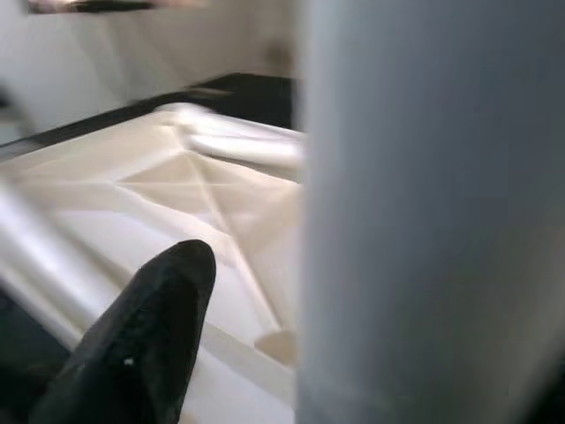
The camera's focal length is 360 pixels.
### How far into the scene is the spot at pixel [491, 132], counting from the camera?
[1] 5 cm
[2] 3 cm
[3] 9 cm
[3]

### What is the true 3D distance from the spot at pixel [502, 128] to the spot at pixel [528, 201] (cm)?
2 cm

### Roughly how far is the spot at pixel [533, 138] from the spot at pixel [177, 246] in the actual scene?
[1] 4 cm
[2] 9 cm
[2]

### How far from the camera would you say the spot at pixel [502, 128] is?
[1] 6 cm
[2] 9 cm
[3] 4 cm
[2]

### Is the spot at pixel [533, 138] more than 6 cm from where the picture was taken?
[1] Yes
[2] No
[1]

